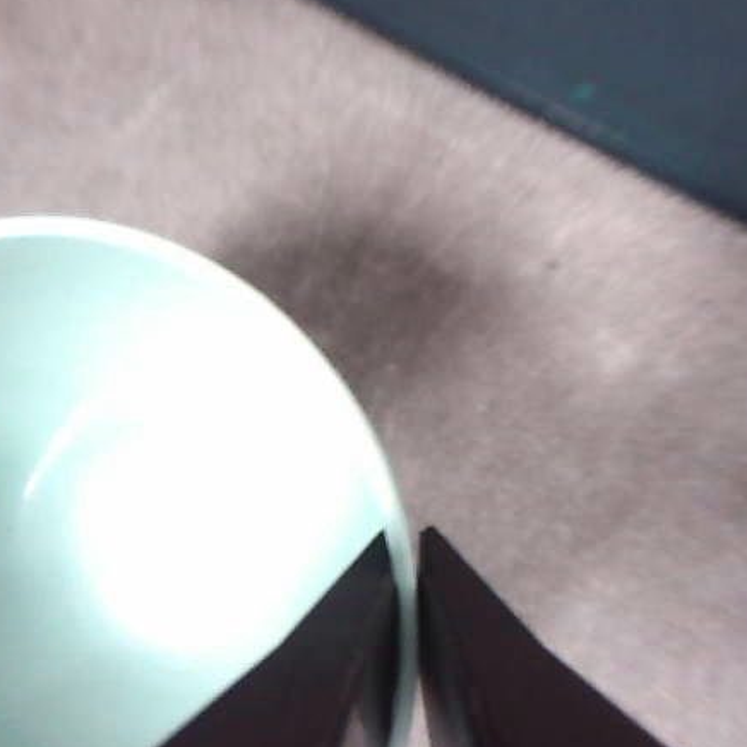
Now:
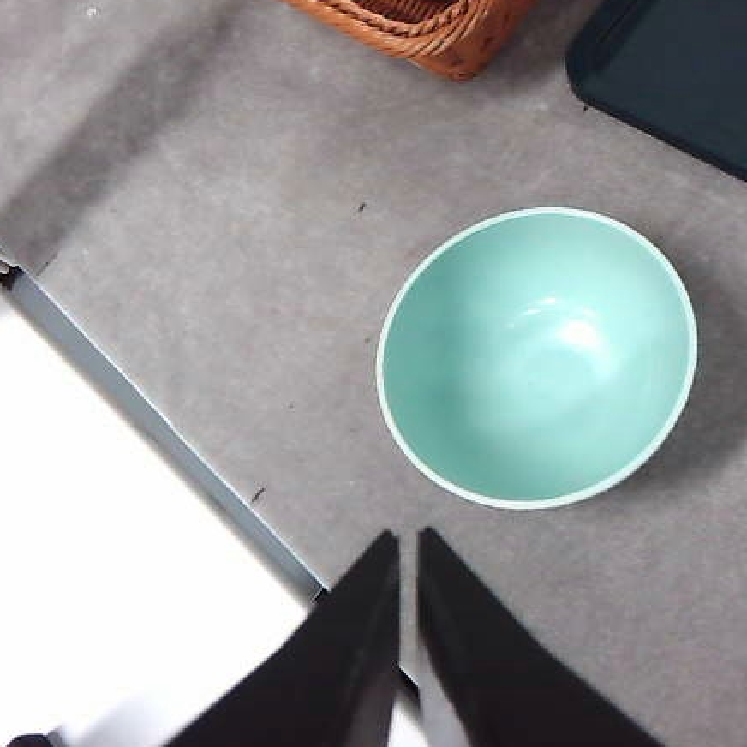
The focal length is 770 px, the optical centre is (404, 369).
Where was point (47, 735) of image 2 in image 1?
out of view
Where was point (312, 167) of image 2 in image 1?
out of view
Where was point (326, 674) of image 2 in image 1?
on the gripper
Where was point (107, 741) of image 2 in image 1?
out of view
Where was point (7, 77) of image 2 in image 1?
out of view
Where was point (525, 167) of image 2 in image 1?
[117, 85]
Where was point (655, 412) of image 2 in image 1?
hidden
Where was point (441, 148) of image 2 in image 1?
out of view
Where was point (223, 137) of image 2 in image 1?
out of view
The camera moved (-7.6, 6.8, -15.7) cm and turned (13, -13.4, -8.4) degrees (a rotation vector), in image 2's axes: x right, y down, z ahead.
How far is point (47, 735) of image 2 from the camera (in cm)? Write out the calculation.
Same point in image 1: out of view, so can't triangulate
Estimated depth ≈ 36.7 cm
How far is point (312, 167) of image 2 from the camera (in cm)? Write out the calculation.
Same point in image 1: out of view, so can't triangulate
Estimated depth ≈ 42.9 cm
